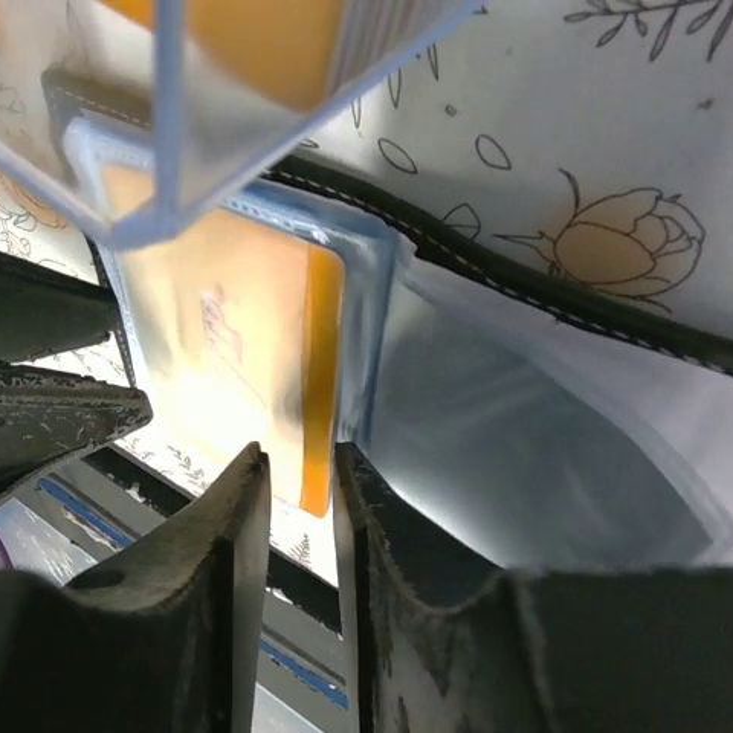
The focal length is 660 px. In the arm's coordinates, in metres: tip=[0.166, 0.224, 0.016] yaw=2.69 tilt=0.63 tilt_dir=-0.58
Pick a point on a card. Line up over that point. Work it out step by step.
Card: at (318, 382)
Where the gripper would land: (314, 440)
Gap right in the image ≈ 0.002 m
Gap up in the image ≈ 0.020 m
Image right, in the arm's axes = (cos(yaw), sin(yaw)) = (cos(2.69), sin(2.69)) = (-0.900, 0.436)
Image up, in the arm's axes = (-sin(yaw), cos(yaw)) = (-0.436, -0.900)
Move = gap right × image right + gap up × image up = 0.002 × (-0.900, 0.436) + 0.020 × (-0.436, -0.900) = (-0.011, -0.017) m
Target = tip + move = (0.166, 0.224) + (-0.011, -0.017) = (0.155, 0.207) m
Length of the move = √((-0.011)² + (-0.017)²) = 0.02025 m
Already lined up (within 0.02 m)? 0.02025 ≥ 0.02, so no
